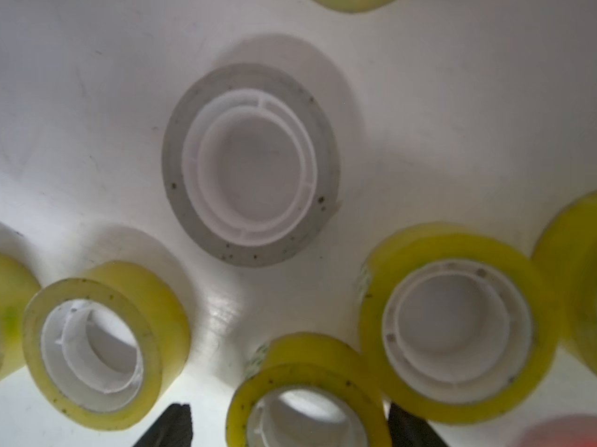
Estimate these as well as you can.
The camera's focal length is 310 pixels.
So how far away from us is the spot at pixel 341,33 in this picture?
Roughly 3 in.

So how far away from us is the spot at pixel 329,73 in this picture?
Roughly 3 in.

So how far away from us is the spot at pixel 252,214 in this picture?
Roughly 4 in.

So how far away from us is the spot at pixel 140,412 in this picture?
Roughly 4 in.

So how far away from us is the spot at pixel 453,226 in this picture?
Roughly 4 in.

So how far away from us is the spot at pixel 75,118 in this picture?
Roughly 4 in.

